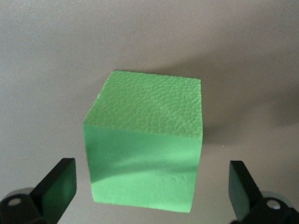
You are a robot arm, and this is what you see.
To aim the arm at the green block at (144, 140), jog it 0.3 cm to the left and 3.1 cm up.
